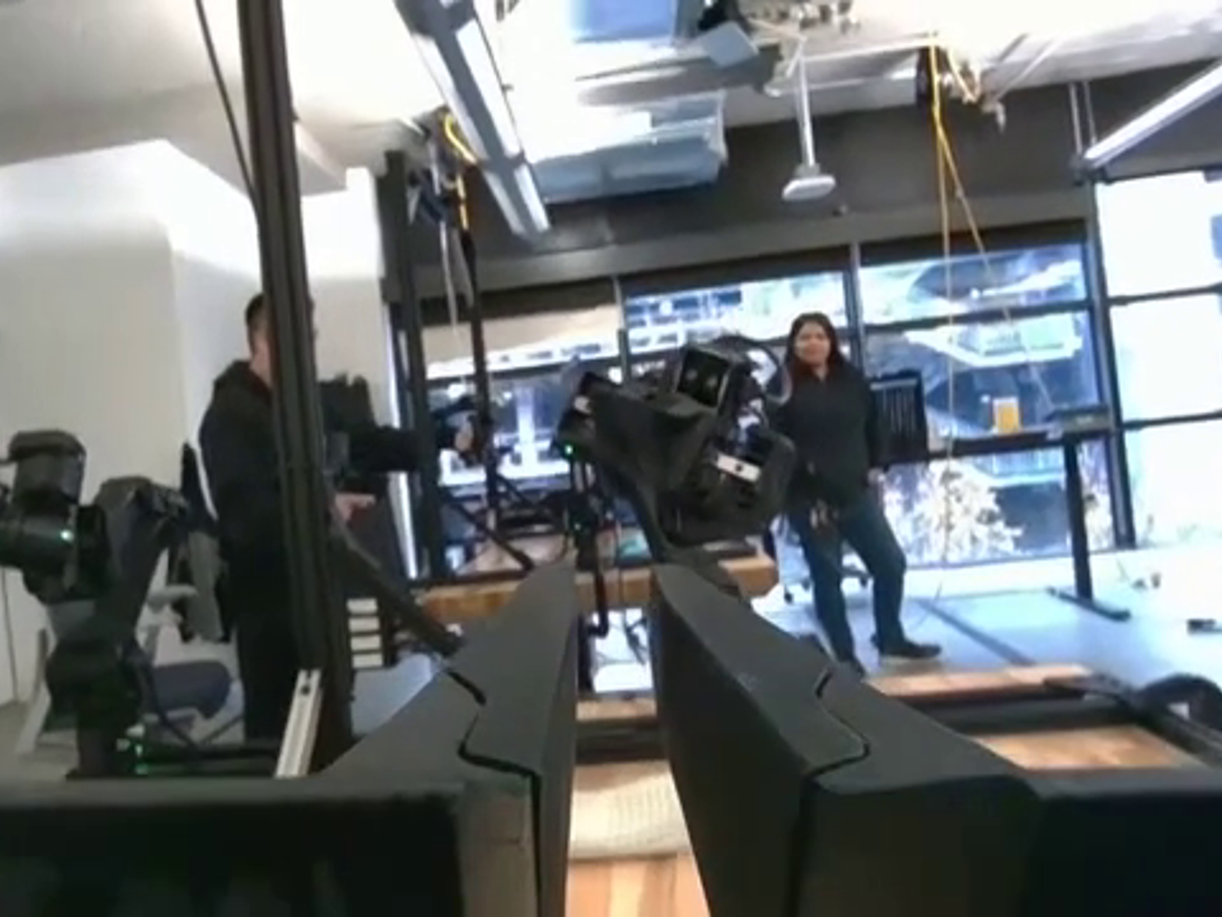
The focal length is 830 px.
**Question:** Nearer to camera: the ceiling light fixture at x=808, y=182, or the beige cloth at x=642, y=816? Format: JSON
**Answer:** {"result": "beige cloth"}

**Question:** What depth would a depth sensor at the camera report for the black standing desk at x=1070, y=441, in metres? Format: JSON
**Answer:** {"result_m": 4.438}

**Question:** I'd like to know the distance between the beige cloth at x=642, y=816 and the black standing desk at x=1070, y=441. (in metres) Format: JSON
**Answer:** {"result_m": 4.705}

